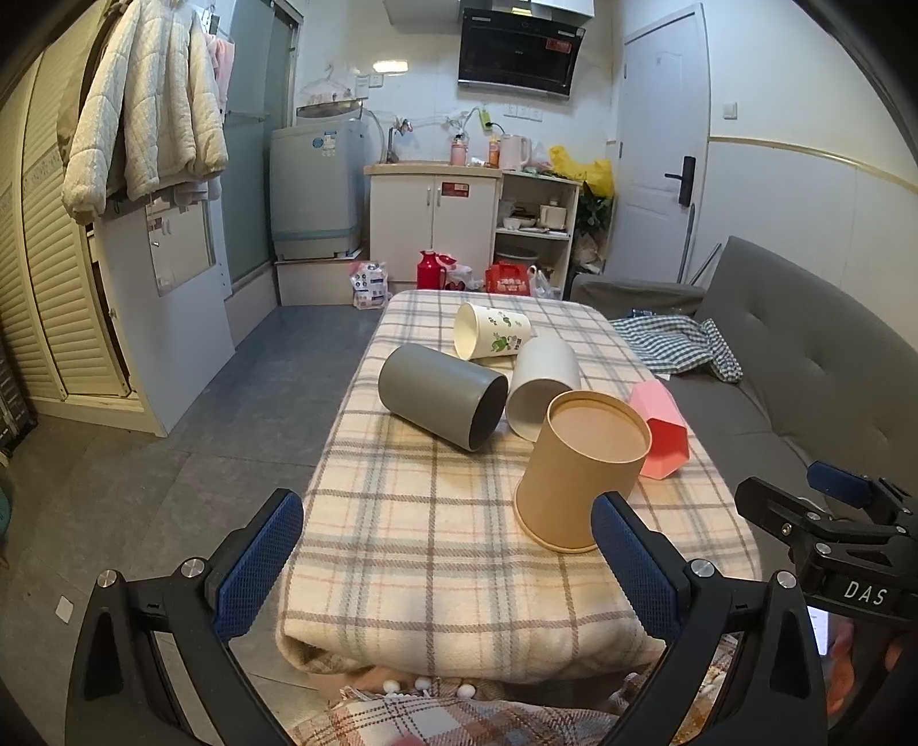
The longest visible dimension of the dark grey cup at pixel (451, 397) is 116 mm.
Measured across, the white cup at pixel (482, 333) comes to 58 mm.
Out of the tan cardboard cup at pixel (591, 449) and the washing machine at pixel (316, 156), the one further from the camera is the washing machine.
